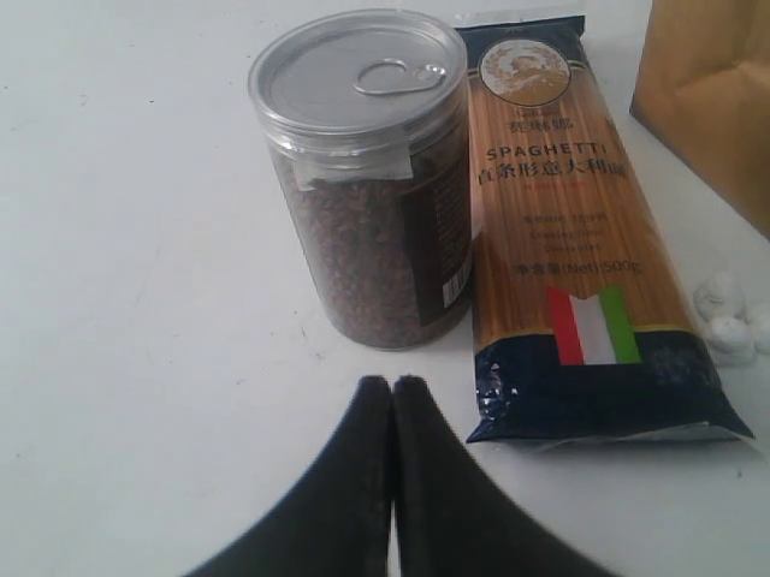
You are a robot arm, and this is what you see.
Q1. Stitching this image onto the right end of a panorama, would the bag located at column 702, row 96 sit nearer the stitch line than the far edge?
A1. No.

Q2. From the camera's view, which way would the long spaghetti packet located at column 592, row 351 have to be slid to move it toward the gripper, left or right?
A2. Left.

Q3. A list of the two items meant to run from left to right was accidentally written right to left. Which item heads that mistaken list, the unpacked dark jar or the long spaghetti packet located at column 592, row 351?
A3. The long spaghetti packet.

